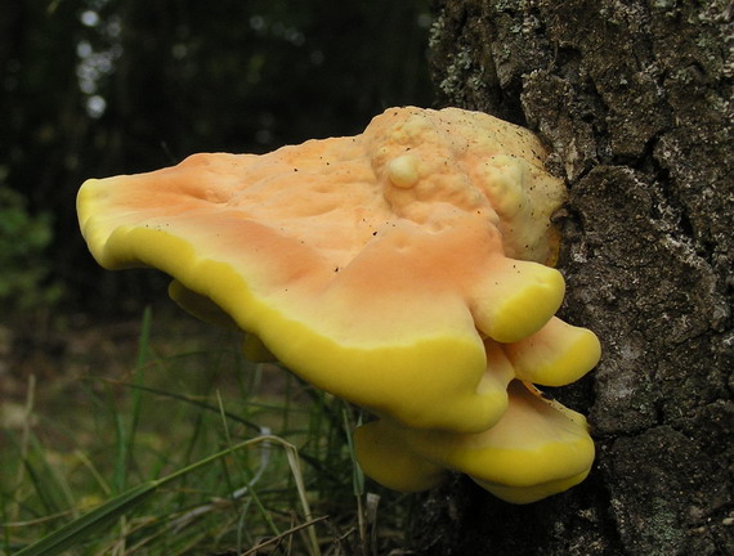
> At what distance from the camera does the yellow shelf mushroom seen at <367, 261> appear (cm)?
46.9
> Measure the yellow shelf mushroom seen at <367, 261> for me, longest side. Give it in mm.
230
